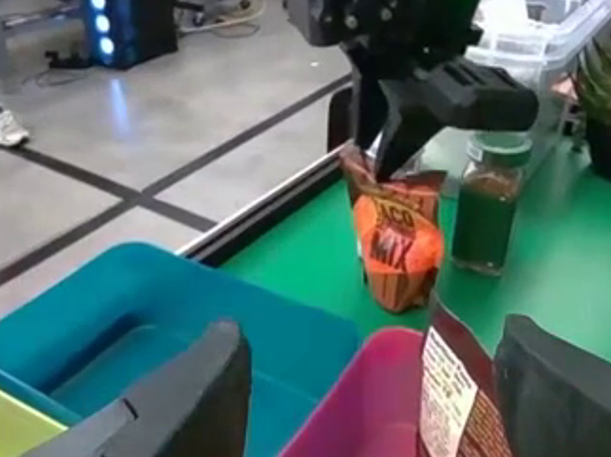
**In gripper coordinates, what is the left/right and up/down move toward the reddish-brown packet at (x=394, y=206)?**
0.043 m to the right, then 0.063 m down.

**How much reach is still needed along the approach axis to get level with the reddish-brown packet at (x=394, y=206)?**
0.303 m.

